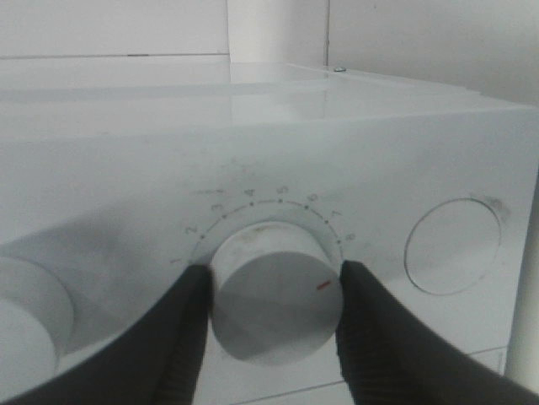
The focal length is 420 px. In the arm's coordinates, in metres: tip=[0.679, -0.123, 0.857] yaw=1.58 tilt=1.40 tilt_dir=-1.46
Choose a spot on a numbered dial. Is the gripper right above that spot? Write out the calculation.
Numbered dial: pixel (270, 325)
Where the gripper would land: (270, 295)
Error right in the picture ≈ 0.011 m
Error up in the picture ≈ -0.001 m
Picture right, in the arm's axes = (cos(yaw), sin(yaw)) = (cos(1.58), sin(1.58)) = (-0.009, 1.000)
Picture up, in the arm's axes = (-sin(yaw), cos(yaw)) = (-1.000, -0.009)
Move = error right * picture right + error up * picture up = 0.011 * (-0.009, 1.000) + (-0.001) * (-1.000, -0.009) = (0.001, 0.011) m
New position = tip + move = (0.679, -0.123) + (0.001, 0.011) = (0.680, -0.112) m
Length of the move = sqrt(0.001^2 + 0.011^2) = 0.011 m
Lined up (within 0.02 m)? 0.011 < 0.02, so yes
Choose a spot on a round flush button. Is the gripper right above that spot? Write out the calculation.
Round flush button: pixel (450, 245)
Where the gripper would land: (270, 295)
Error right in the picture ≈ -0.010 m (as if seen from straight overhead; perspective puts the point's pixel right of the landing spot)
Error up in the picture ≈ 0.003 m
Picture right, in the arm's axes = (cos(yaw), sin(yaw)) = (cos(1.58), sin(1.58)) = (-0.009, 1.000)
Picture up, in the arm's axes = (-sin(yaw), cos(yaw)) = (-1.000, -0.009)
Move = error right * picture right + error up * picture up = -0.010 * (-0.009, 1.000) + 0.003 * (-1.000, -0.009) = (-0.003, -0.010) m
New position = tip + move = (0.679, -0.123) + (-0.003, -0.010) = (0.676, -0.133) m
Length of the move = sqrt((-0.003)^2 + (-0.010)^2) = 0.010 m
Lined up (within 0.02 m)? 0.010 < 0.02, so yes
